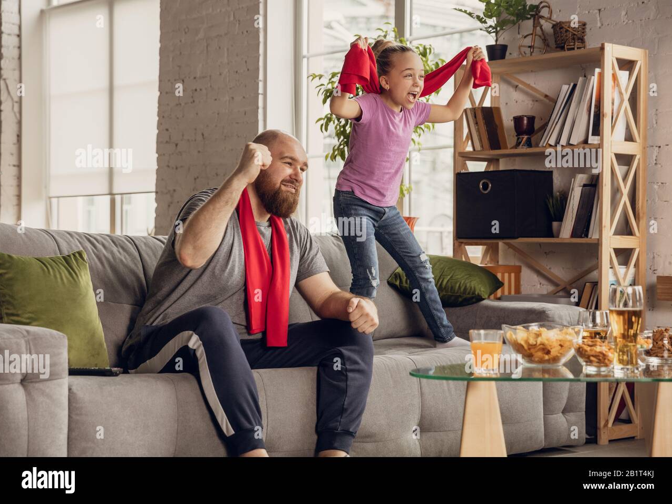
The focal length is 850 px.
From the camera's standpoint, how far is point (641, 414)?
2.32m

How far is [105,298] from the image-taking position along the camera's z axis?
256 centimetres

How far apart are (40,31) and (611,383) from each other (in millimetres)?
5646

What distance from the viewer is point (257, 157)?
7.65 ft

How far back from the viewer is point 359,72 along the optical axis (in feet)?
10.1

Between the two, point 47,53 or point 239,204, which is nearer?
point 239,204

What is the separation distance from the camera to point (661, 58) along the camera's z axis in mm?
3757

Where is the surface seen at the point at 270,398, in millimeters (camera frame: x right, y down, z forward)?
(-175, 389, 2262)

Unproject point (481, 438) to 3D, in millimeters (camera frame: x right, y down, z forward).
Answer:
(327, 417, 1902)

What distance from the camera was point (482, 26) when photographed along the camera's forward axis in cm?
463

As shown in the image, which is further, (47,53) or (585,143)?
(47,53)

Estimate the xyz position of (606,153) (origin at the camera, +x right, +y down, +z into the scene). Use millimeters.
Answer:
(1141, -414, 3578)

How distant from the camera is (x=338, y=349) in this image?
231 cm

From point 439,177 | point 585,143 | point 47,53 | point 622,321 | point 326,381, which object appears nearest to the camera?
point 622,321

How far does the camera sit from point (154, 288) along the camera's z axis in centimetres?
243

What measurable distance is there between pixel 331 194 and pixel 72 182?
266 centimetres

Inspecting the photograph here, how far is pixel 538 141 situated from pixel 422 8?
127 centimetres

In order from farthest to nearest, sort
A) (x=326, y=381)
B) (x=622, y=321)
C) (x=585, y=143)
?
(x=585, y=143), (x=326, y=381), (x=622, y=321)

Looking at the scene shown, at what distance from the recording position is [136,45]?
21.4 feet

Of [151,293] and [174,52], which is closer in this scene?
[151,293]

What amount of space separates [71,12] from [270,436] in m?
5.80

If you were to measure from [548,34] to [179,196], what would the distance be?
281 cm

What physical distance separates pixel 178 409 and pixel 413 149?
10.2 feet
